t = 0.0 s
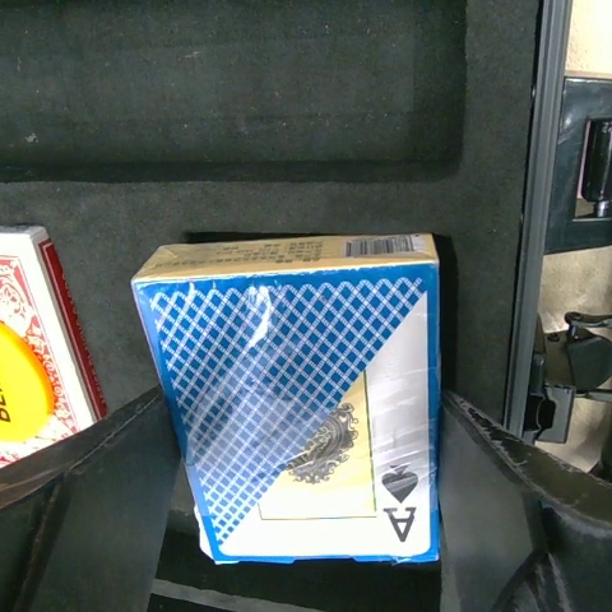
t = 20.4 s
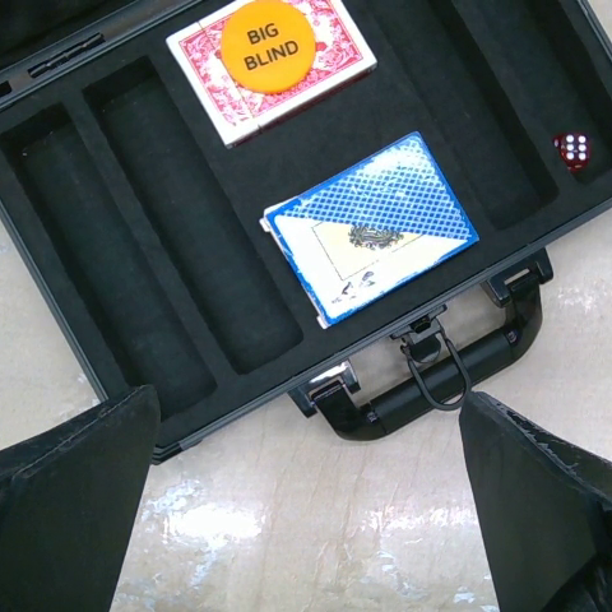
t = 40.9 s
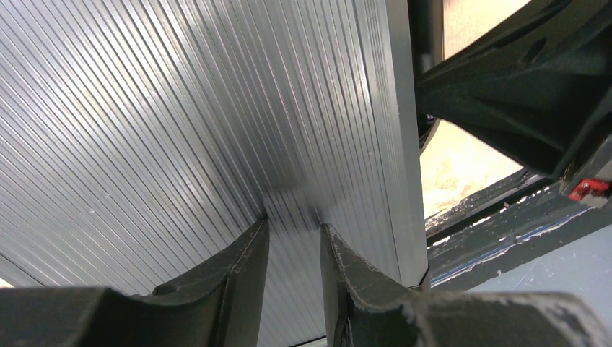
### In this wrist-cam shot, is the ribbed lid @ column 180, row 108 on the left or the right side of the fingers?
left

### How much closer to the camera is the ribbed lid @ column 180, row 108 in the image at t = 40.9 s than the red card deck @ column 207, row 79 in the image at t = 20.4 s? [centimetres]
17.4 centimetres

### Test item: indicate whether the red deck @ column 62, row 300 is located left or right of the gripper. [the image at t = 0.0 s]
left

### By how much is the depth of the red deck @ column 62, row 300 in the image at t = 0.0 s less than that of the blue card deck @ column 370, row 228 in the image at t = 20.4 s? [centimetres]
12.9 centimetres

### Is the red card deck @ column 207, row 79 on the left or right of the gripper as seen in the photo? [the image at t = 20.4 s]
left

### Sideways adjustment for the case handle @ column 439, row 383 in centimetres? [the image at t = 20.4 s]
right: 6.7 centimetres

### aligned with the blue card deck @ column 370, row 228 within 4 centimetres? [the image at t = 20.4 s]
no

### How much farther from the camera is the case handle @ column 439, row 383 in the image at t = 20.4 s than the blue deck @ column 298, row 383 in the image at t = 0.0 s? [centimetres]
19.9 centimetres

